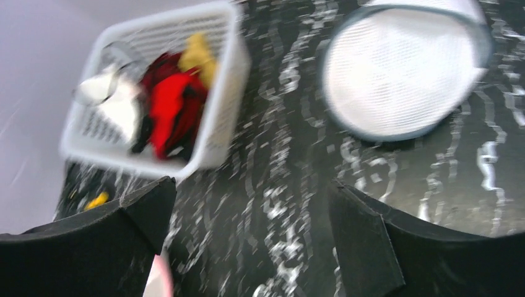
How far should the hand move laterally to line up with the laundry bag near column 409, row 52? right: 0.179 m
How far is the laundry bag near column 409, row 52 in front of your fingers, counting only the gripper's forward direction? around 0.198 m
